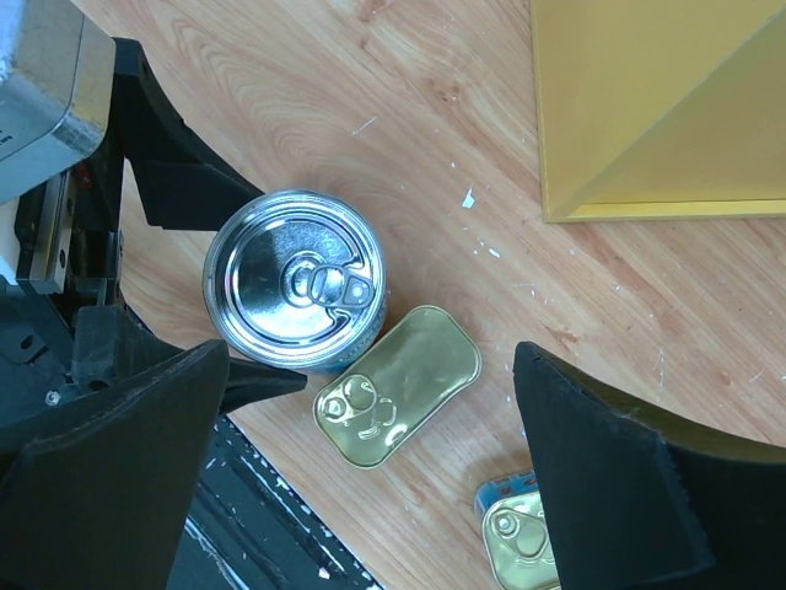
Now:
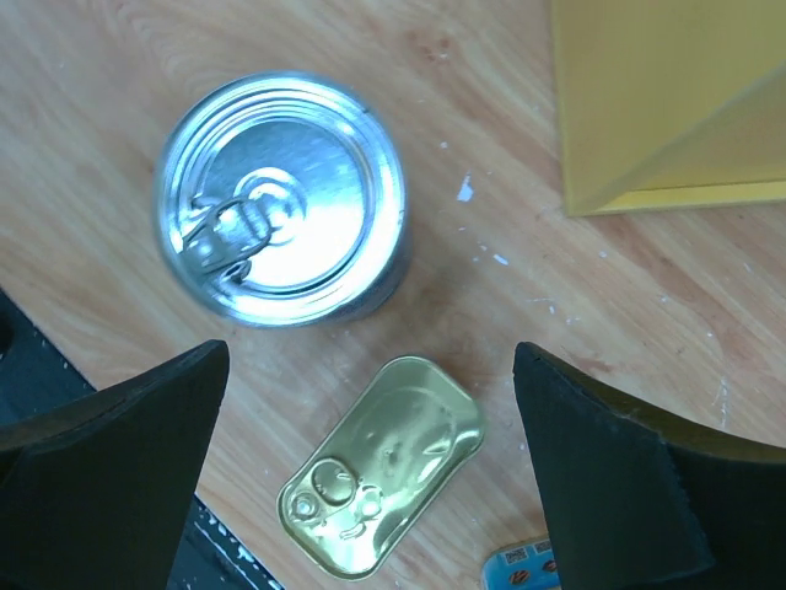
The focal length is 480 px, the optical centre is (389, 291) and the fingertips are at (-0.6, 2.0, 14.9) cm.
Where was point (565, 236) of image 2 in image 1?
[543, 237]
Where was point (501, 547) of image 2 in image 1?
[490, 478]
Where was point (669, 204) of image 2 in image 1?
[620, 216]
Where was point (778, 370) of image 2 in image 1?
[701, 344]
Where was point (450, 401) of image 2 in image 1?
[455, 345]
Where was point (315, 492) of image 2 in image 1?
[344, 398]
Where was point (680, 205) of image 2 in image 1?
[629, 217]
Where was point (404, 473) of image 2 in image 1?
[413, 394]
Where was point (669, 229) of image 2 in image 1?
[621, 235]
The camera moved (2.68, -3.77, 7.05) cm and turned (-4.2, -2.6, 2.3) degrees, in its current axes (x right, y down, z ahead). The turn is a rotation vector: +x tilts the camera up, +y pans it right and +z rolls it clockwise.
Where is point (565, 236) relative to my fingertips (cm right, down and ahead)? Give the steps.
In image 1: (543, 237)
Lens distortion: small
With the camera's turn undone = (543, 237) rotated by (4.2, 2.6, -2.3) degrees = (566, 193)
Disparity in y = 193 - 236 = -43 px
Pixels from centre = 193 - 291 = -98 px
Depth = (focal length * move down - pixels from centre * move ahead) / disparity = (480 * (-3.77) - (-98) * 7.05) / (-43) = (-1809.6 - (-690.9)) / (-43) = -1118.7 / (-43) = 26.0 cm
Right of the camera = (x - centre x) * depth / focal length = (565 - 389) * 26.0 / 480 = 9.5 cm
Down from the camera = (y - centre y) * depth / focal length = (236 - 291) * 26.0 / 480 = -3.0 cm
From the fingertips = (right, down, depth) - fingertips = (9.5, -3.0, 26.0) - (-0.6, 2.0, 14.9) = (10.1, -5.0, 11.1) cm
Between the fingers? no
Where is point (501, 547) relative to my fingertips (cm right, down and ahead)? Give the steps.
In image 1: (490, 478)
Lens distortion: small
With the camera's turn undone = (490, 478) rotated by (4.2, 2.6, -2.3) degrees = (517, 436)
Disparity in y = 436 - 547 = -111 px
Pixels from centre = 436 - 291 = 145 px
Depth = (focal length * move down - pixels from centre * move ahead) / disparity = (480 * (-3.77) - 145 * 7.05) / (-111) = (-1809.6 - 1022.25) / (-111) = -2831.85 / (-111) = 25.5 cm
Right of the camera = (x - centre x) * depth / focal length = (501 - 389) * 25.5 / 480 = 6.0 cm
Down from the camera = (y - centre y) * depth / focal length = (547 - 291) * 25.5 / 480 = 13.6 cm
From the fingertips = (right, down, depth) - fingertips = (6.0, 13.6, 25.5) - (-0.6, 2.0, 14.9) = (6.6, 11.6, 10.6) cm
Between the fingers? no
